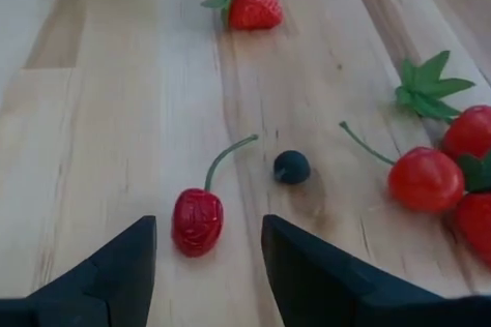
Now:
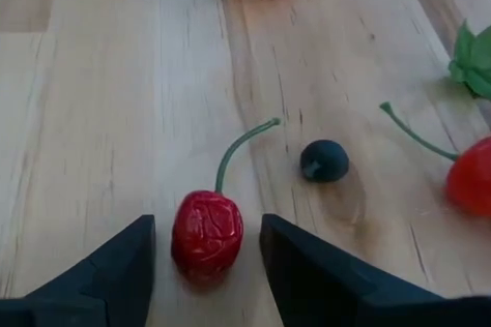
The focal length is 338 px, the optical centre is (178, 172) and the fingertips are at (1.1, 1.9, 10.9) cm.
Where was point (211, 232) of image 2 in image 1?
[199, 218]
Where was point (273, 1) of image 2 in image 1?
[259, 39]
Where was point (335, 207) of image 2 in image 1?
[300, 203]
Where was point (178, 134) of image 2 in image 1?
[178, 146]
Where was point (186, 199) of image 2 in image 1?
[182, 194]
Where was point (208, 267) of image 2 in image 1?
[198, 243]
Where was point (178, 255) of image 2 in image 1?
[175, 235]
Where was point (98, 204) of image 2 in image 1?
[117, 201]
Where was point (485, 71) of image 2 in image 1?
[428, 95]
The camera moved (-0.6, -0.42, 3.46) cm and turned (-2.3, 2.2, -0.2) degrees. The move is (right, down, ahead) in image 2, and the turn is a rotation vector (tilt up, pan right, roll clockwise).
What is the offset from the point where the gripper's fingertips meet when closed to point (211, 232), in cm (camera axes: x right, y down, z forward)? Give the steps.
Same point in image 1: (199, 218)
Lens distortion: small
Without the rotation = (199, 218) rotated by (2.3, -2.2, 0.2) degrees = (186, 204)
Shift in y = 204 - 232 = -28 px
Pixels from centre = 204 - 172 = 32 px
Depth = (focal length * move down - pixels from centre * move ahead) / shift = (338 * (-0.42) - 32 * 3.46) / (-28) = (-141.96 - 110.72) / (-28) = -252.68 / (-28) = 9.0 cm
Right of the camera = (x - centre x) * depth / focal length = (211 - 178) * 9.0 / 338 = 0.9 cm
Down from the camera = (y - centre y) * depth / focal length = (232 - 172) * 9.0 / 338 = 1.6 cm
Offset = (right, down, depth) - fingertips = (0.9, 1.6, 9.0) - (1.1, 1.9, 10.9) = (-0.2, -0.3, -1.9) cm
Would the fingertips close on that exact spot? yes
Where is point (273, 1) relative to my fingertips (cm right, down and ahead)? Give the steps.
Same point in image 1: (259, 39)
Lens distortion: small
Without the rotation = (259, 39) rotated by (2.3, -2.2, 0.2) degrees = (247, 25)
Shift in x = 247 - 273 = -26 px
Pixels from centre = 247 - 178 = 69 px
Depth = (focal length * move right - pixels from centre * move ahead) / shift = (338 * (-0.6) - 69 * 3.46) / (-26) = (-202.8 - 238.74) / (-26) = -441.54 / (-26) = 17.0 cm
Right of the camera = (x - centre x) * depth / focal length = (273 - 178) * 17.0 / 338 = 4.8 cm
Down from the camera = (y - centre y) * depth / focal length = (1 - 172) * 17.0 / 338 = -8.6 cm
Offset = (right, down, depth) - fingertips = (4.8, -8.6, 17.0) - (1.1, 1.9, 10.9) = (3.7, -10.5, 6.1) cm
Would the fingertips close on that exact spot? no
